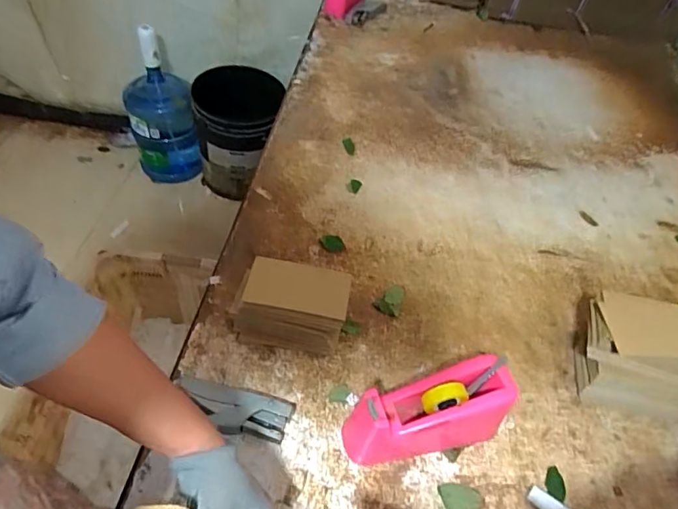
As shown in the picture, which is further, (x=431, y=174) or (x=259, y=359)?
(x=431, y=174)

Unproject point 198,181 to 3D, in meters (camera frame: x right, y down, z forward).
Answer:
(-0.530, -0.274, 1.872)

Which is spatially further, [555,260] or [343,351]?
[555,260]

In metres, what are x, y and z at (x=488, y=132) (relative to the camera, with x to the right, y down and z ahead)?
(0.319, -0.258, 1.068)

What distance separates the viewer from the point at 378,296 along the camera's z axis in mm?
768

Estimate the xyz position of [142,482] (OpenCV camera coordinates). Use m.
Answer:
(-0.227, 0.263, 0.555)

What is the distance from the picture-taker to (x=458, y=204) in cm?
92.1

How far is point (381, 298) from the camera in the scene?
76.6 cm

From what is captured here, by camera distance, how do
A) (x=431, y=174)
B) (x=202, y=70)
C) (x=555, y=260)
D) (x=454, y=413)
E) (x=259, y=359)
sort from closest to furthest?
(x=454, y=413) → (x=259, y=359) → (x=555, y=260) → (x=431, y=174) → (x=202, y=70)

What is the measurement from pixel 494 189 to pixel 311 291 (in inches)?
19.45

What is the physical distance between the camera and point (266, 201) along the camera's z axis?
869 millimetres

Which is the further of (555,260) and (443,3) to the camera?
(443,3)

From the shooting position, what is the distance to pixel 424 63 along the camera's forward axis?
119.7 centimetres

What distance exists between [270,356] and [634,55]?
4.300 ft

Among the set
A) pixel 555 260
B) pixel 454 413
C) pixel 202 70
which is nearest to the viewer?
pixel 454 413

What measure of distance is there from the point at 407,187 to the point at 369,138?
147mm

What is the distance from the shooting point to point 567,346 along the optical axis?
746 mm

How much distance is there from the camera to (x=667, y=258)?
2.910ft

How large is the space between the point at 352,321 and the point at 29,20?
1.779 m

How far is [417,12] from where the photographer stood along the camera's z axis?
1.367 meters

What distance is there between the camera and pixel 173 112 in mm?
1735

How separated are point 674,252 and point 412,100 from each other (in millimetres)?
599

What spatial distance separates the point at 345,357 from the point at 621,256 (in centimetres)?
55.2
